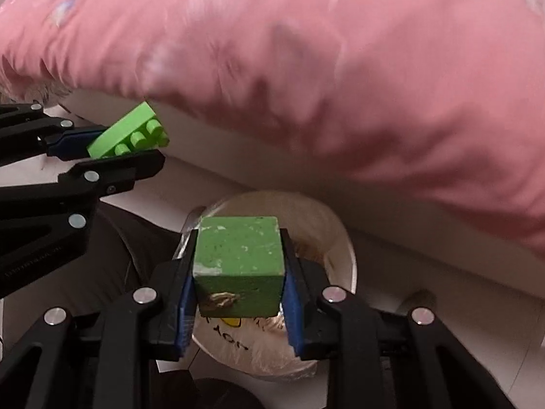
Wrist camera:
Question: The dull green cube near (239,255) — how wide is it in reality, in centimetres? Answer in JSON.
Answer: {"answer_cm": 2.9}

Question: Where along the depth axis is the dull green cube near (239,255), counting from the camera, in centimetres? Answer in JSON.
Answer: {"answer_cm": 9.5}

